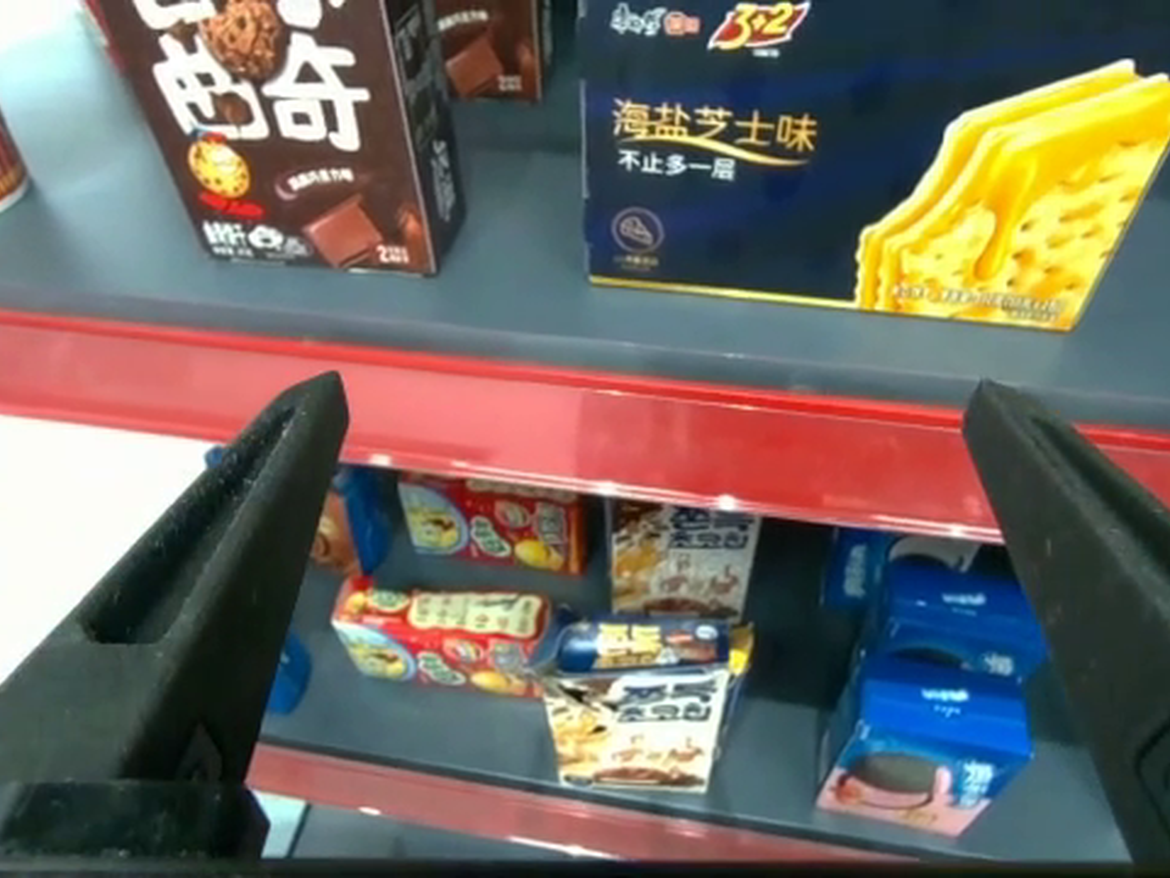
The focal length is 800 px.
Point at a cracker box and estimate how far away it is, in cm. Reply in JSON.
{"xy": [871, 157], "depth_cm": 22.0}
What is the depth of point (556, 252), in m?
0.286
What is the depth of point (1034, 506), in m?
0.104
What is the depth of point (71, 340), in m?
0.280
